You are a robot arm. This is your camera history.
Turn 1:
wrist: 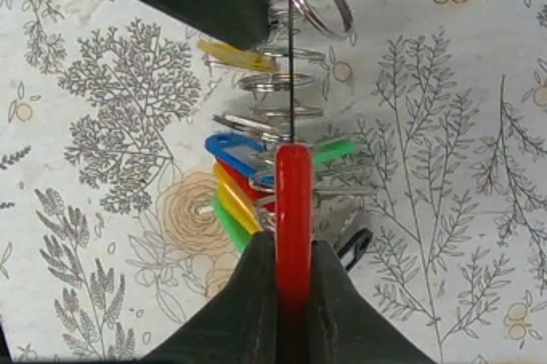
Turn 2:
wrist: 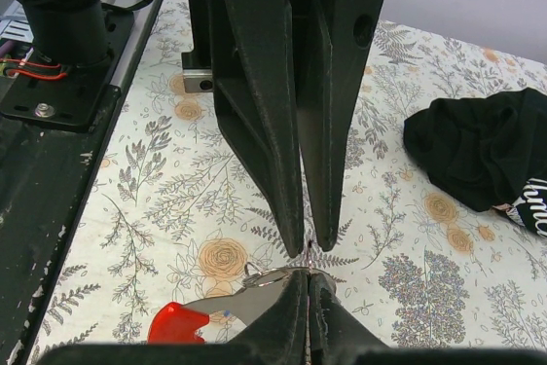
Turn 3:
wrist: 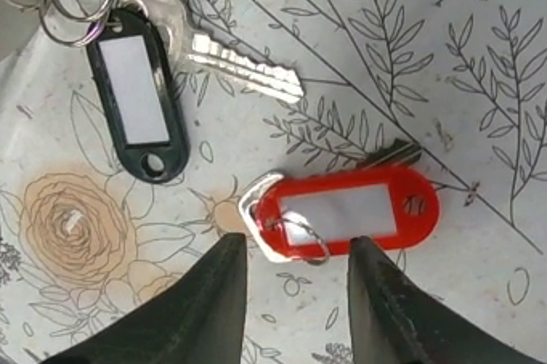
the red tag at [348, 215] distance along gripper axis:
1.6 cm
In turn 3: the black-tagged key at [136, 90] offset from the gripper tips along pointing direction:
4.2 cm
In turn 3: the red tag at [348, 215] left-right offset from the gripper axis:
right 1.4 cm
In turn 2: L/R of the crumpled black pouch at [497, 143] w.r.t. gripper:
right
